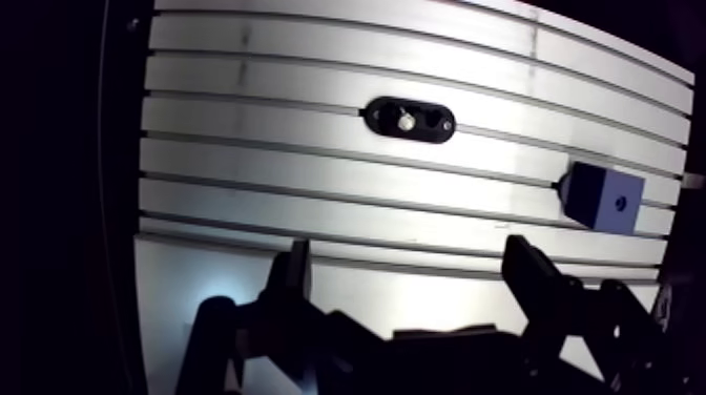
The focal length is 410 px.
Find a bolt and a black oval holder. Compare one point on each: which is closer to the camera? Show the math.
Bolt: pixel (405, 120), depth ≈ 39.7 cm
Black oval holder: pixel (436, 124), depth ≈ 43.9 cm
Compare the depths: 39.7 < 43.9
Closer: bolt
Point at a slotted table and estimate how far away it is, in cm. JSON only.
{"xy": [253, 168], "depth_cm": 45.9}
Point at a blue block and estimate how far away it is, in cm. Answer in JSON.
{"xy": [601, 196], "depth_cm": 40.4}
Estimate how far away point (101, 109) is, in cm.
43.0
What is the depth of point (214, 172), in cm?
45.8
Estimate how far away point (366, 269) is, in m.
0.476
